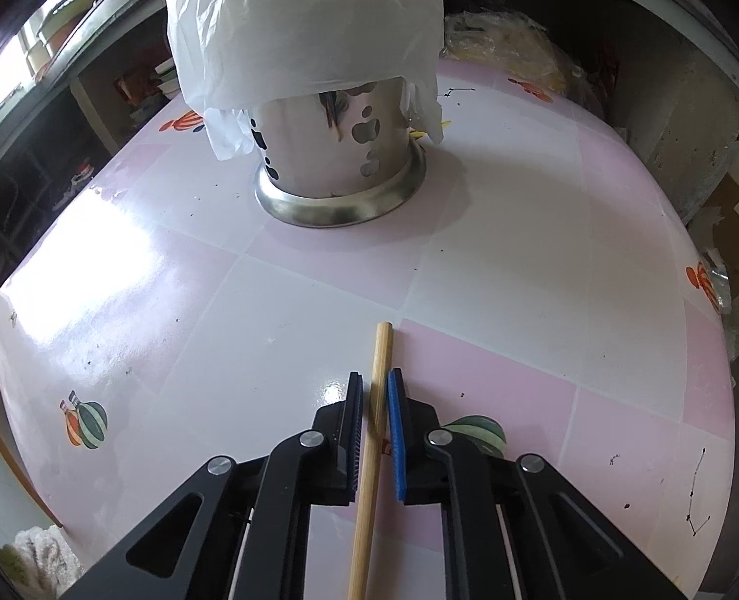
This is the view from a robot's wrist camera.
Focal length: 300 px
Checking: how far is pixel [361, 312] from my camera right now?
A. 77mm B. 145mm C. 273mm
B. 145mm
Relative to the camera, is pixel [233, 380] farther off than pixel [486, 179]?
A. No B. Yes
A. No
which one closer to camera, pixel [565, 167] or pixel [274, 425]?
A. pixel [565, 167] B. pixel [274, 425]
B. pixel [274, 425]
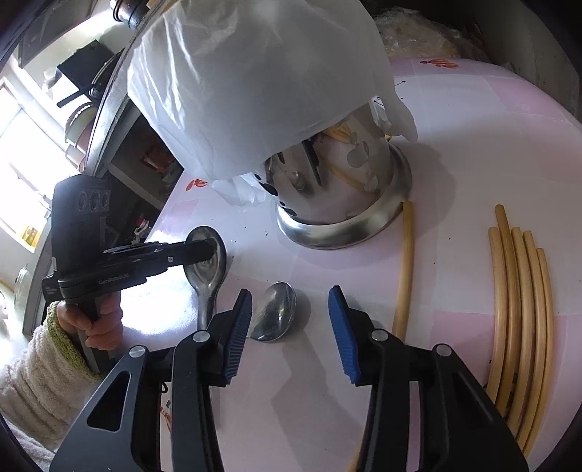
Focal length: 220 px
Checking: how far is pixel [365, 206] from my camera right now?
A. 137mm B. 93mm
A. 137mm
Relative to the camera, is pixel [462, 158] farther off than pixel [213, 283]?
A. No B. Yes
A. No
which one closer to camera, pixel [255, 359] or pixel [130, 162]?
A. pixel [130, 162] B. pixel [255, 359]
B. pixel [255, 359]
